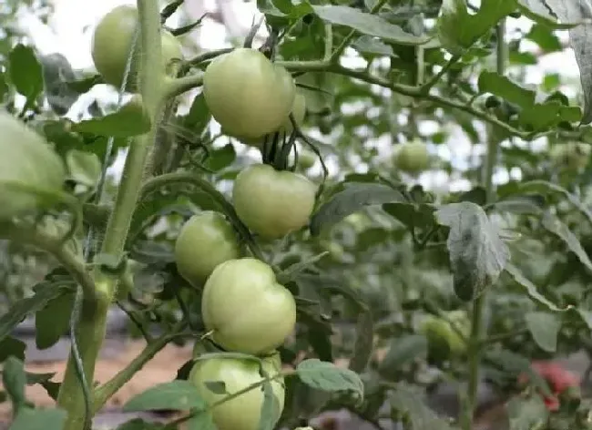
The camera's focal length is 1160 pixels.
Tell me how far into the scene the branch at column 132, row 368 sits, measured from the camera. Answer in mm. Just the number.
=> 861
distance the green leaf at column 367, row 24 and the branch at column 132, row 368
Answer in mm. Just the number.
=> 305
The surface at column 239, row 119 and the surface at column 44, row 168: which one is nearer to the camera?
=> surface at column 44, row 168
